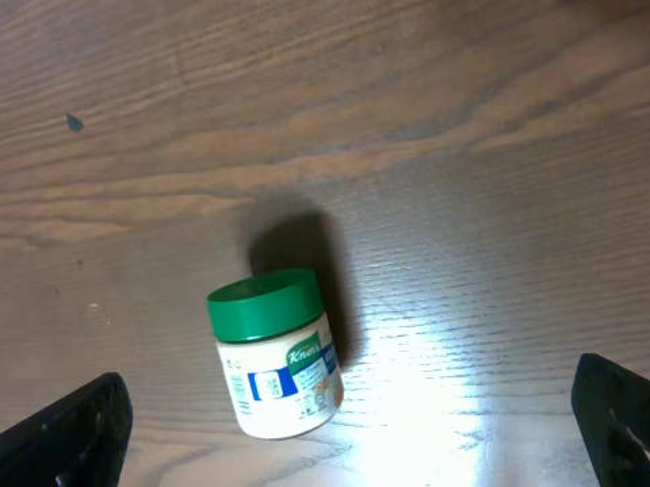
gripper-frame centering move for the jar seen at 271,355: 3.6 centimeters to the left / 7.8 centimeters down.
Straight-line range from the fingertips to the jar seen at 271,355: 14.2 centimeters.
